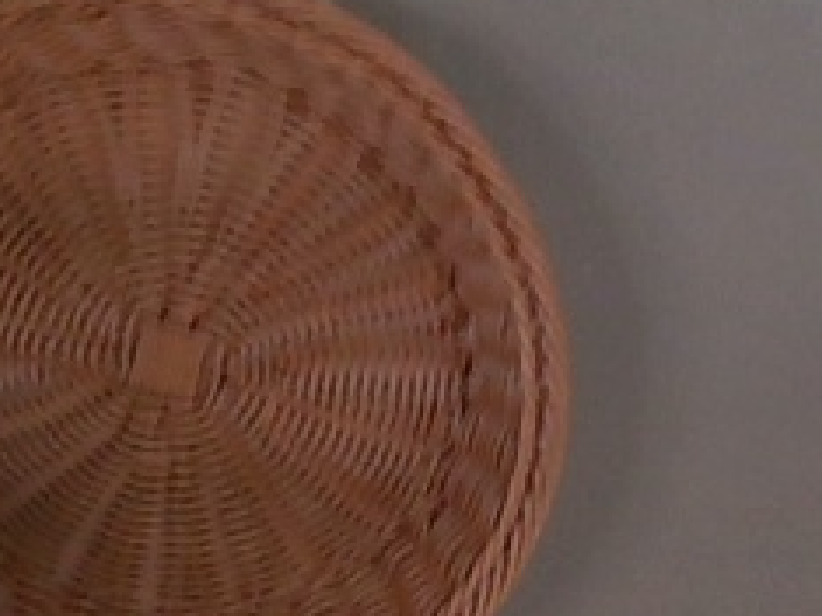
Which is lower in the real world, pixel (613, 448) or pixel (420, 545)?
pixel (613, 448)
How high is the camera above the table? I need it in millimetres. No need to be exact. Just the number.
508
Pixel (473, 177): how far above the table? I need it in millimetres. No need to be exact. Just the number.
57
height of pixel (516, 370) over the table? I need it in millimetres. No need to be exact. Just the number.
46
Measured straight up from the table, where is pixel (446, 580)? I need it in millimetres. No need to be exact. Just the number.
45
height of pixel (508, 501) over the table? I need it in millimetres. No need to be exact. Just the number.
53
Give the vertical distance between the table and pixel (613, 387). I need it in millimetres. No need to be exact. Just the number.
0
